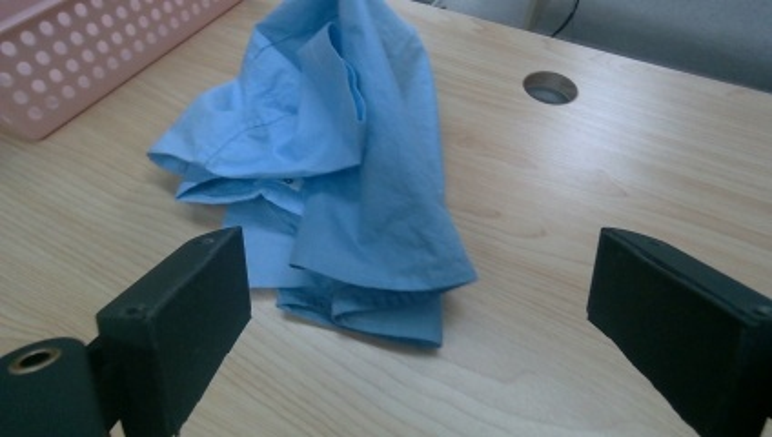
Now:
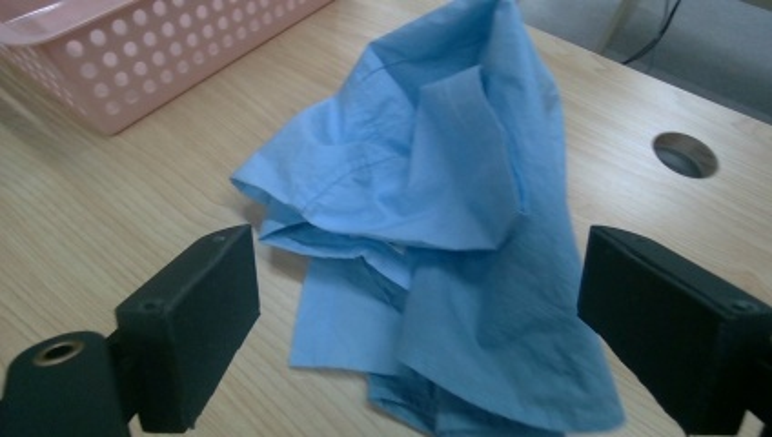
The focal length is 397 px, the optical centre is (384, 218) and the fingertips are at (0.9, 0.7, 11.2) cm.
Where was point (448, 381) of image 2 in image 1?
[332, 271]
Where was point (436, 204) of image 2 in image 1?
[318, 143]
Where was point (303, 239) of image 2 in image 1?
[215, 194]
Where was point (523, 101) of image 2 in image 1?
[363, 42]
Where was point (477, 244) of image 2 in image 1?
[347, 163]
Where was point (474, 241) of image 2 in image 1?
[344, 162]
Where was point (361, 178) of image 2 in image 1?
[257, 134]
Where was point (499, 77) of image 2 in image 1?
[346, 29]
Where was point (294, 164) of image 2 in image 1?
[196, 130]
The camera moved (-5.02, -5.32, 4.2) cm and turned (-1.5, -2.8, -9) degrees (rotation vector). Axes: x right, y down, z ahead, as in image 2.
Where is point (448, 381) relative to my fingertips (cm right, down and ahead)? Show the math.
Match in image 1: (332, 271)
Lens distortion: small
Without the rotation = (332, 271) rotated by (1.5, 2.8, 9) degrees = (345, 253)
Disparity in y = 253 - 381 = -128 px
Pixels from centre = 253 - 218 = 35 px
Depth = (focal length × move down - pixels from centre × move ahead) / disparity = (397 × (-5.32) - 35 × 4.2) / (-128) = (-2112.04 - 147) / (-128) = -2259.04 / (-128) = 17.6 cm
Right of the camera = (x - centre x) × depth / focal length = (448 - 384) × 17.6 / 397 = 2.8 cm
Down from the camera = (y - centre y) × depth / focal length = (381 - 218) × 17.6 / 397 = 7.2 cm
From the fingertips = (right, down, depth) - fingertips = (2.8, 7.2, 17.6) - (0.9, 0.7, 11.2) = (1.9, 6.5, 6.4) cm
If I closed now, would that point be between the fingertips? no
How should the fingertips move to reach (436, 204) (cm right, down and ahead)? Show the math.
Match in image 1: (318, 143)
Lens distortion: small
Without the rotation = (318, 143) rotated by (1.5, 2.8, 9) degrees = (351, 125)
Disparity in x = 351 - 436 = -85 px
Pixels from centre = 351 - 384 = -33 px
Depth = (focal length × move right - pixels from centre × move ahead) / disparity = (397 × (-5.02) - (-33) × 4.2) / (-85) = (-1992.94 - (-138.6)) / (-85) = -1854.34 / (-85) = 21.8 cm
Right of the camera = (x - centre x) × depth / focal length = (436 - 384) × 21.8 / 397 = 2.9 cm
Down from the camera = (y - centre y) × depth / focal length = (204 - 218) × 21.8 / 397 = -0.8 cm
From the fingertips = (right, down, depth) - fingertips = (2.9, -0.8, 21.8) - (0.9, 0.7, 11.2) = (2.0, -1.5, 10.6) cm
If I closed now, would that point be between the fingertips? no
